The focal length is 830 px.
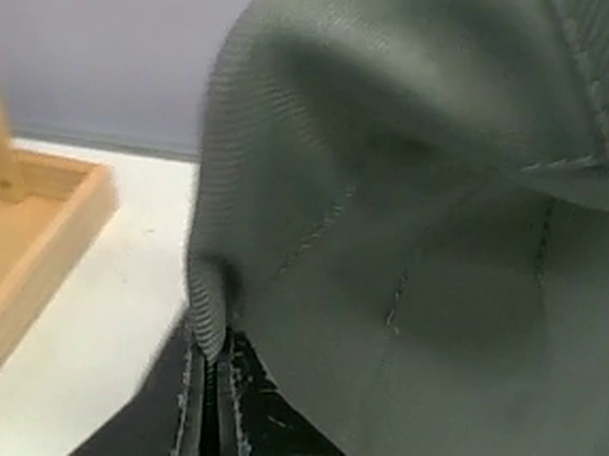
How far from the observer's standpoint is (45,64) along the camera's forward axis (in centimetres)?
93.4

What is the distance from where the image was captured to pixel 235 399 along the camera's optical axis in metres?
0.107

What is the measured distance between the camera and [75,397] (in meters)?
0.649

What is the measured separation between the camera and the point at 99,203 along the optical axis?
783 millimetres

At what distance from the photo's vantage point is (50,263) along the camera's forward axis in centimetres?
71.7

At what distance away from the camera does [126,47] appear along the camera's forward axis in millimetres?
890

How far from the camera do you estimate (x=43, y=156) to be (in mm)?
807

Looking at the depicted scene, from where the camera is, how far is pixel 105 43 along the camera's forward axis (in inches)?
35.16

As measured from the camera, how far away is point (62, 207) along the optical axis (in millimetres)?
742

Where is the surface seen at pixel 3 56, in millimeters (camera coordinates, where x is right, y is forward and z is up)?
(-351, 939, 199)
